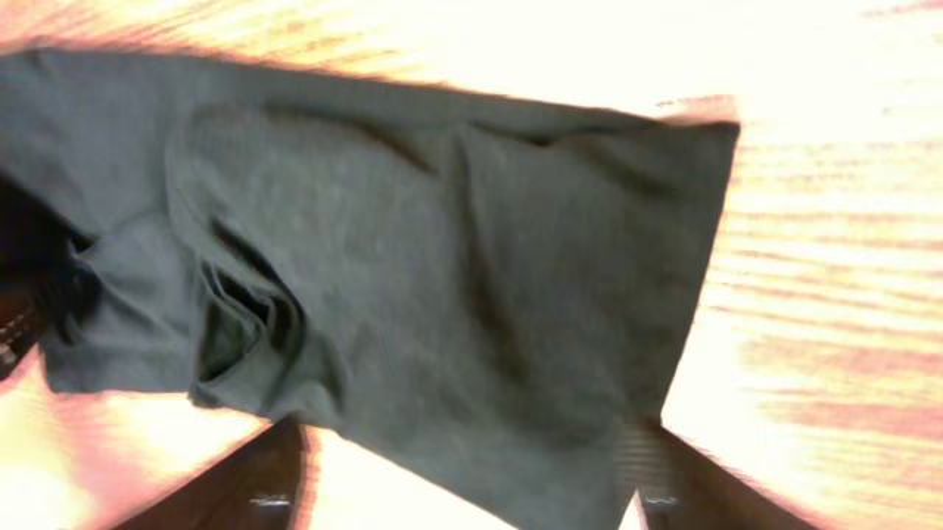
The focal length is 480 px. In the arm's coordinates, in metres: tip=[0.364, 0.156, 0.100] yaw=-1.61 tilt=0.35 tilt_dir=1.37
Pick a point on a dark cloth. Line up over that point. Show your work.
Dark cloth: pixel (398, 259)
Going straight down, the gripper lands at: (556, 265)
Offset right in the picture: about -0.065 m
Offset up in the picture: about -0.006 m
Picture right, in the arm's axes = (cos(yaw), sin(yaw)) = (cos(-1.61), sin(-1.61)) = (-0.039, -0.999)
Picture up, in the arm's axes = (-sin(yaw), cos(yaw)) = (0.999, -0.039)
Move = offset right * picture right + offset up * picture up = -0.065 * (-0.039, -0.999) + (-0.006) * (0.999, -0.039) = (-0.003, 0.065) m
New position = tip + move = (0.364, 0.156) + (-0.003, 0.065) = (0.361, 0.221) m
Length of the move = sqrt((-0.003)^2 + 0.065^2) = 0.065 m
Lined up before the move (within 0.02 m)? 0.065 >= 0.02, so no
